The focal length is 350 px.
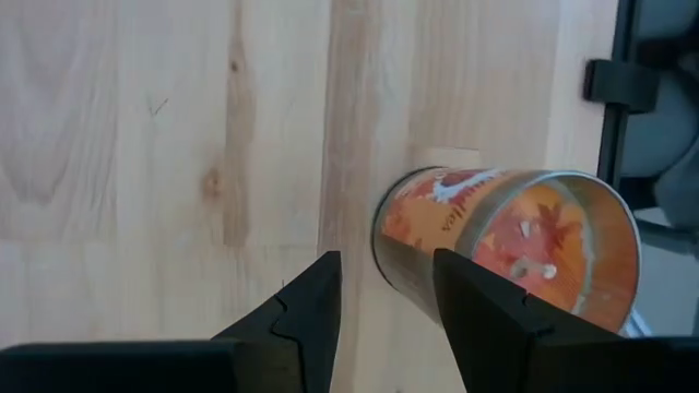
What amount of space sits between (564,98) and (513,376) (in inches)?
8.40

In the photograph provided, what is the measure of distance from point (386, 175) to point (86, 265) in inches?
5.95

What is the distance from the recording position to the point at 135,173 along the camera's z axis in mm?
162

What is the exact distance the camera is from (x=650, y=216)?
10.00 inches

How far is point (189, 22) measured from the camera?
0.524 feet

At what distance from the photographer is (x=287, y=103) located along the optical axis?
0.579 feet

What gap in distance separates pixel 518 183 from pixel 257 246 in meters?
0.12

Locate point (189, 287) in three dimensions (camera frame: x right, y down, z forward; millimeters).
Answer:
(-81, 43, 174)

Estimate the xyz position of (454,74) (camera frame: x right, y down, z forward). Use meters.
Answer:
(0.058, -0.071, 0.199)

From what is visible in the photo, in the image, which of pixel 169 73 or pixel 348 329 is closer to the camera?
pixel 169 73

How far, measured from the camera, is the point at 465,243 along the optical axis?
0.392ft

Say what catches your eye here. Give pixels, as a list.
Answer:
- orange jar candle [513, 246]

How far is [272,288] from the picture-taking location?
0.19m

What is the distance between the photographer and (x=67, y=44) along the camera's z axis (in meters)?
0.15

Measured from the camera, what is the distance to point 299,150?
18.1cm

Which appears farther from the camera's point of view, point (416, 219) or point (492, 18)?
point (492, 18)

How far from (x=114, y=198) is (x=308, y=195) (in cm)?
9.0

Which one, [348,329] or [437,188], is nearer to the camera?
[437,188]
